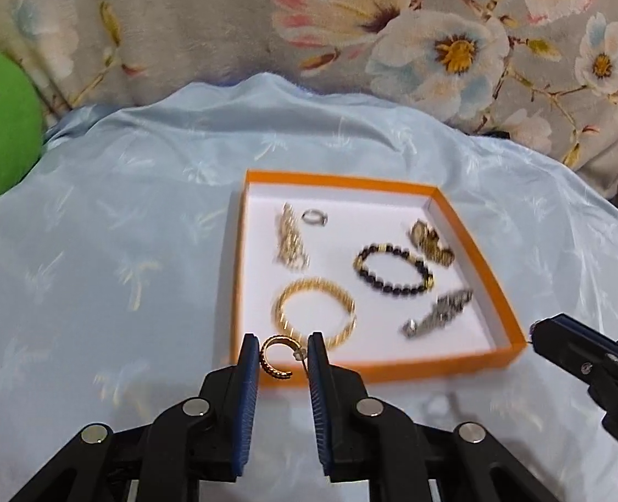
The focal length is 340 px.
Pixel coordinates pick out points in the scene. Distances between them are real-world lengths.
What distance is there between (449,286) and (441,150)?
0.211 metres

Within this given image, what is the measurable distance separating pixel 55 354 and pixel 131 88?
1.271ft

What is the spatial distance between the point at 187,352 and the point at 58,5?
474mm

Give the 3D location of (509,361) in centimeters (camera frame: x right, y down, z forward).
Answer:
(15.4, 8.2, 21.4)

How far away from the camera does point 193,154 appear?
367 millimetres

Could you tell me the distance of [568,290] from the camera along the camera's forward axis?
297 millimetres

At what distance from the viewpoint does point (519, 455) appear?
16.8 centimetres

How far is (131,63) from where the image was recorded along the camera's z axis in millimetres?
367

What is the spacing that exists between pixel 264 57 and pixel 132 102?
7.99 inches

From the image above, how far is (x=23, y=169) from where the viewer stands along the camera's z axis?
323 millimetres

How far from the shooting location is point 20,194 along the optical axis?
0.891ft

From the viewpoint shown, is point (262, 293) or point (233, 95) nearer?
point (262, 293)

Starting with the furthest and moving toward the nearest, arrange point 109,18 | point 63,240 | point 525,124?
point 525,124
point 109,18
point 63,240

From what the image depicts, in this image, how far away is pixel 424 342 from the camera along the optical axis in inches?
9.25

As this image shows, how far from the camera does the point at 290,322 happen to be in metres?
0.232

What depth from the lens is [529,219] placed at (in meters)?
0.375

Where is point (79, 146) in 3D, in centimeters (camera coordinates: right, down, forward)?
(-29.3, -13.7, 34.8)

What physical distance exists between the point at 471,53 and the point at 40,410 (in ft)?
1.993

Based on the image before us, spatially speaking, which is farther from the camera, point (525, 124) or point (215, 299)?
point (525, 124)

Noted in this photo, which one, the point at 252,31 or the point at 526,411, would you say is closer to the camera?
the point at 526,411

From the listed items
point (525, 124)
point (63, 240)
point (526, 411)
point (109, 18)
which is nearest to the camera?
point (526, 411)

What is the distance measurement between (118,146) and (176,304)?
0.251 metres

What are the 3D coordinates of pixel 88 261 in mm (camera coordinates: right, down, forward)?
(-181, 8, 236)
